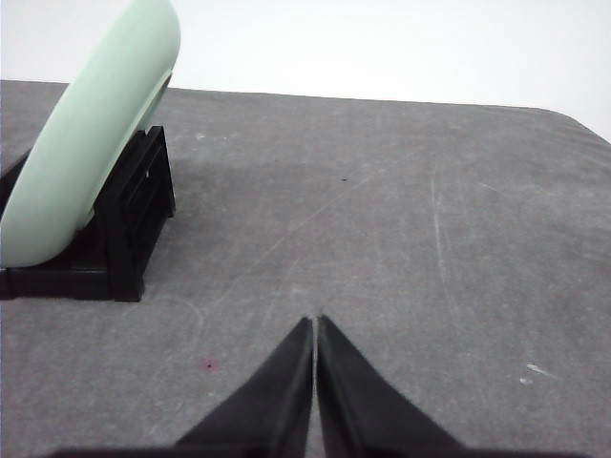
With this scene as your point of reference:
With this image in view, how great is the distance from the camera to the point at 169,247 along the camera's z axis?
0.340 metres

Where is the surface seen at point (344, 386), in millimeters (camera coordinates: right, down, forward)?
(6, 30, 82)

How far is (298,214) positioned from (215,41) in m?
0.388

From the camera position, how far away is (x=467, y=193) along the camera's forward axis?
444 mm

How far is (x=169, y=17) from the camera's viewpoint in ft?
0.832

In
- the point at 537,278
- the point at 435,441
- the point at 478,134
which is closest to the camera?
the point at 435,441

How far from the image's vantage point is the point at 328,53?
0.655 metres

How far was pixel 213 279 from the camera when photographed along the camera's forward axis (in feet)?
1.021

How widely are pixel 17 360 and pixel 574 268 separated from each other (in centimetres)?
39.2

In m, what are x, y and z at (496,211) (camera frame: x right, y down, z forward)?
(0.176, -0.016, 0.417)

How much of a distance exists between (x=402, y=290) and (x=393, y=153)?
0.249 m

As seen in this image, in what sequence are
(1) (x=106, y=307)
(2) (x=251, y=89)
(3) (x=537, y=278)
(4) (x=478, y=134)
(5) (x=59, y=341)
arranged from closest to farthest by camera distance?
1. (5) (x=59, y=341)
2. (1) (x=106, y=307)
3. (3) (x=537, y=278)
4. (4) (x=478, y=134)
5. (2) (x=251, y=89)

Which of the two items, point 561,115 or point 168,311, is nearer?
point 168,311

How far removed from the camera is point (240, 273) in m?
0.319

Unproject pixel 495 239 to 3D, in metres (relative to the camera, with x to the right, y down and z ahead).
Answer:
(0.157, 0.011, 0.376)

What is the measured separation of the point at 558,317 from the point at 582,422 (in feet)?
0.274

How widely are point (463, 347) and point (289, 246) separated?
0.494 feet

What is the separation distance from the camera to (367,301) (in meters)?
0.302

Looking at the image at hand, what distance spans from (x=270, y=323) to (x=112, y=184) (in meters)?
0.128

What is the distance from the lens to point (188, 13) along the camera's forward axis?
625mm

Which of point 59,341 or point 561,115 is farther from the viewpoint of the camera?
point 561,115

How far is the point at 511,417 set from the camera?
0.233m

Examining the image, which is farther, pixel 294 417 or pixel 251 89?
pixel 251 89
